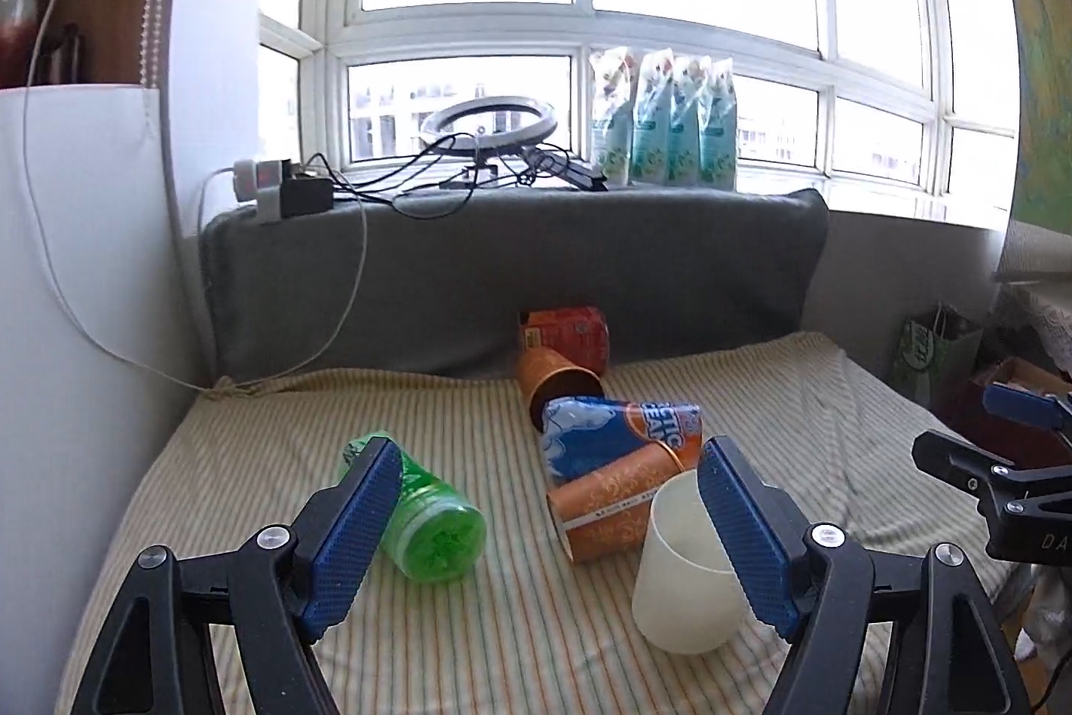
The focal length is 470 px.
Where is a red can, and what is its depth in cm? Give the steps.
Position in the image: (578, 332)
Edge pixels: (522, 341), (608, 341)
Apparent size = 608 − 522 = 86 px
Actual size ≈ 9.4 cm
Distance = focal length × actual size ÷ apparent size = 470 × 9.4 ÷ 86 = 51.4 cm
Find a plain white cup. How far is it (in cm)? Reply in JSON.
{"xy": [687, 605], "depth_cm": 18.7}
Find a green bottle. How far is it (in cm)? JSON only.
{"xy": [436, 534], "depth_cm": 25.1}
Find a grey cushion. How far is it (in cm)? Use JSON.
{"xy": [687, 271], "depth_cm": 57.2}
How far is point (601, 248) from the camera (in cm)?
53.9
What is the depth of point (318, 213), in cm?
47.4
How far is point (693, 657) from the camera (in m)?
0.208
